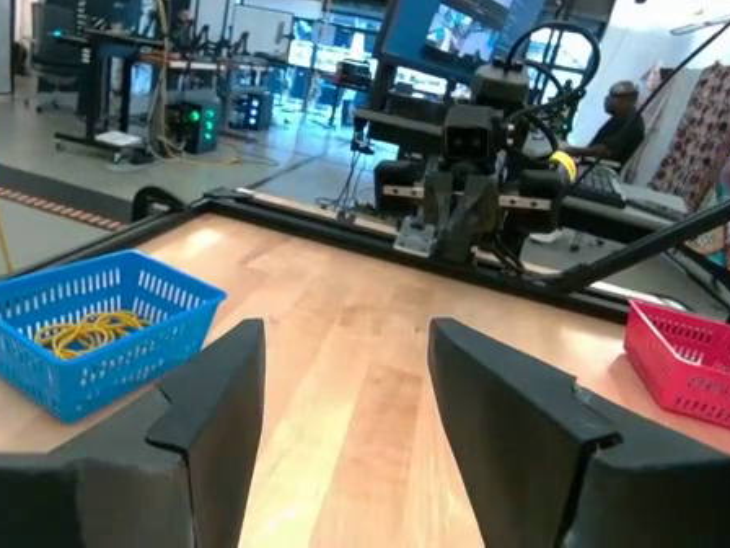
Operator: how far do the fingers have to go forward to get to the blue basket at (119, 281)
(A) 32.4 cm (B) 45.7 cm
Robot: (A)
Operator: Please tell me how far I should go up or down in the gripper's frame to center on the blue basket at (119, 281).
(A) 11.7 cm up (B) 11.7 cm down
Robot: (B)
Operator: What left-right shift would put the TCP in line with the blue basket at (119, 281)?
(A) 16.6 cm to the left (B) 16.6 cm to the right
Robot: (A)
